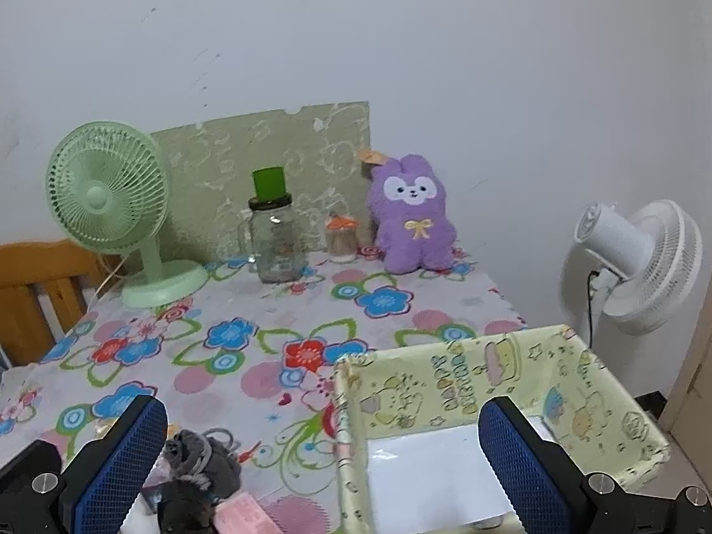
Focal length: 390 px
> To centre the white fan in the frame, would a left or right pan of the camera help?
Right.
> A point further along the ray from the white fan past the purple plush rabbit lies on which side of the purple plush rabbit, right or left?
Left.
